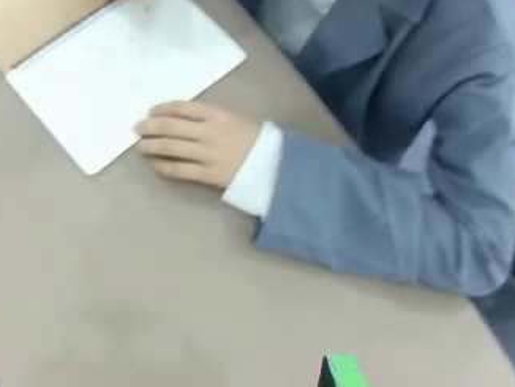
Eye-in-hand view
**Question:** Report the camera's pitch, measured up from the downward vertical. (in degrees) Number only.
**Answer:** 22

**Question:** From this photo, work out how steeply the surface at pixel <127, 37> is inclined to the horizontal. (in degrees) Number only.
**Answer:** 1

